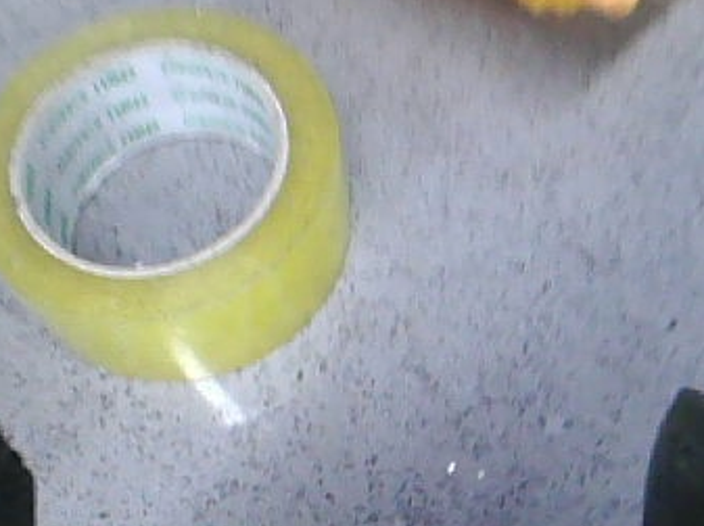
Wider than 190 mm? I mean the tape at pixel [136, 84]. No.
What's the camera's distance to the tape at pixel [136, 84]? 33.1 cm.
